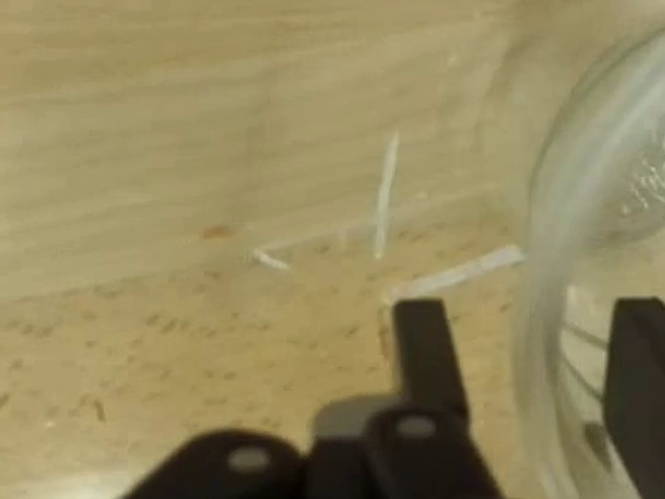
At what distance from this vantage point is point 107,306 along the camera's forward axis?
0.804 feet

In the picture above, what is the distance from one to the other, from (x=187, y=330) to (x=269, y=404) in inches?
1.02

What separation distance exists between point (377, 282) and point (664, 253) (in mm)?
67

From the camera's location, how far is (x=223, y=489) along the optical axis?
110 mm

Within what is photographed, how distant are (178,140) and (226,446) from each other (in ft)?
0.42

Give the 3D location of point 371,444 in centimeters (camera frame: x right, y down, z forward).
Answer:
(0.4, 2.2, 12.2)

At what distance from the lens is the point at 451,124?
0.24 m

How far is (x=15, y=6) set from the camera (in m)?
0.23

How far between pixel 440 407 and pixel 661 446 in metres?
0.04

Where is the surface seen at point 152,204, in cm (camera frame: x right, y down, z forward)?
(-3.9, -1.0, 24.0)

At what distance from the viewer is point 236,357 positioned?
24.9 centimetres

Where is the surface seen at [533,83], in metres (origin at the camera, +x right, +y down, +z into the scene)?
(0.043, -0.035, 0.237)

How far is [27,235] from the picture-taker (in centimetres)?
24.0

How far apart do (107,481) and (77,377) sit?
27 mm

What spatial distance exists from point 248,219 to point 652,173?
9.2 cm

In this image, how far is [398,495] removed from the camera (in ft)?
0.36

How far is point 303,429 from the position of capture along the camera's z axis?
25.4 centimetres

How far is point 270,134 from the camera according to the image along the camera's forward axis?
237 millimetres
